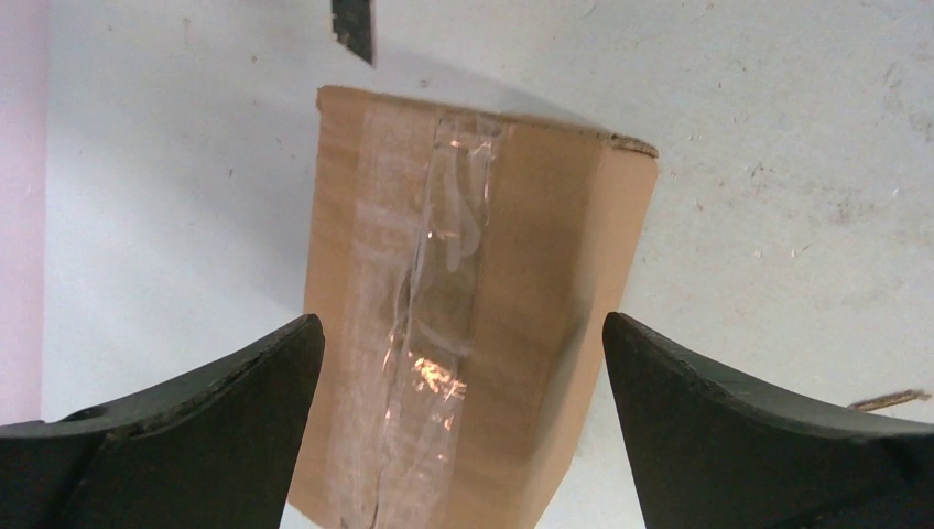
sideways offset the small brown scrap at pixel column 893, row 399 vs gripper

It comes to 187 mm right.

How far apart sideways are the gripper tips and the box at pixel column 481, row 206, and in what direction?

Probably 6 mm right.

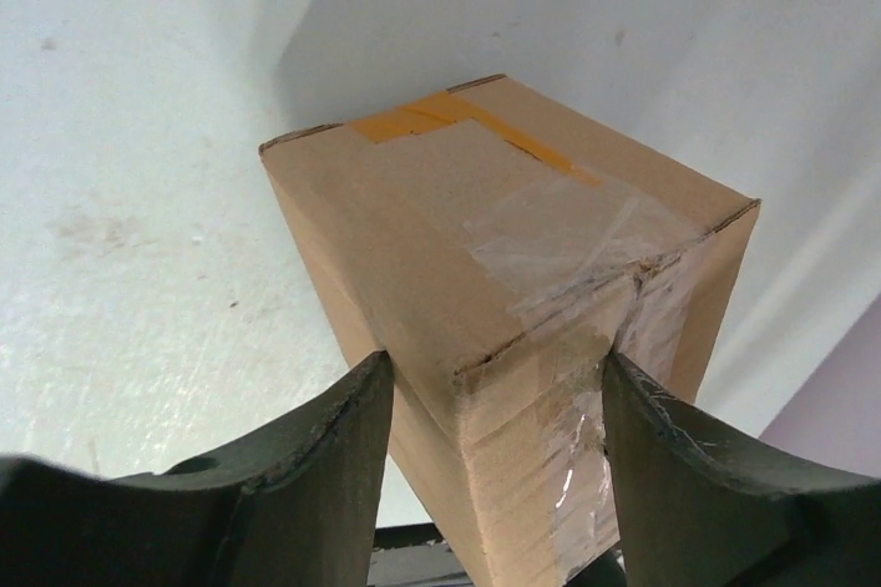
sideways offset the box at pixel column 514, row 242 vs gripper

It comes to 4 mm right.

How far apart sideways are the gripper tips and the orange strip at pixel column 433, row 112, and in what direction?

Probably 24 mm left.

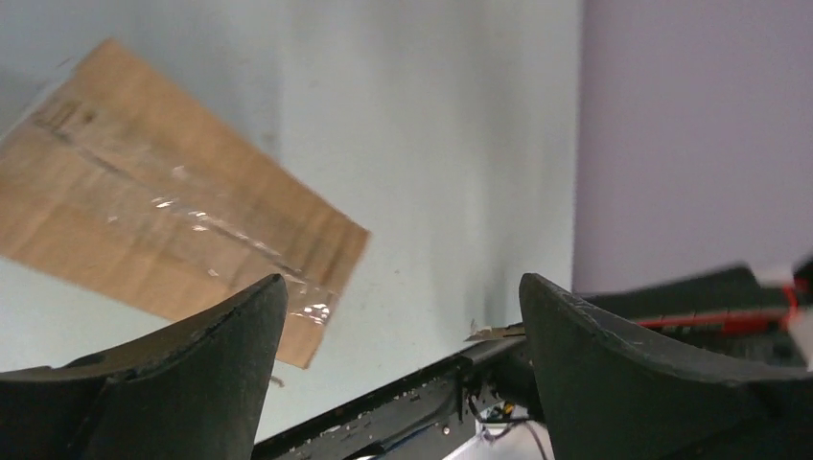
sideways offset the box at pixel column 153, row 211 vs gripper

It comes to 115 mm left.

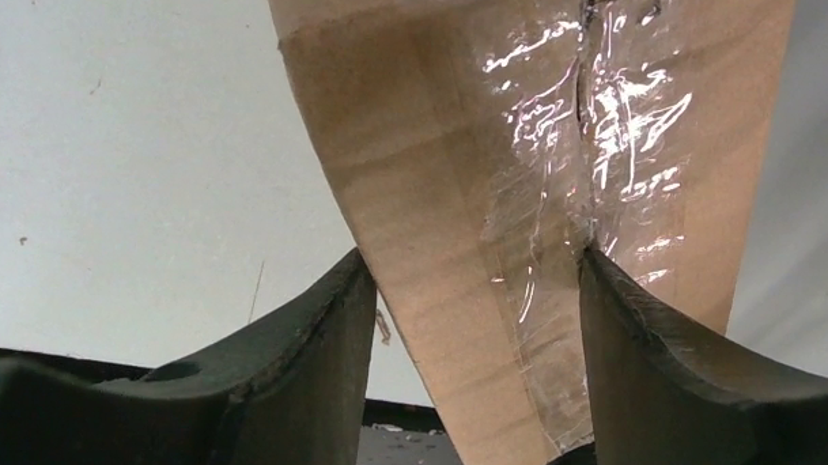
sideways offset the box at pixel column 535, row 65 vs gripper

It comes to 10 mm right.

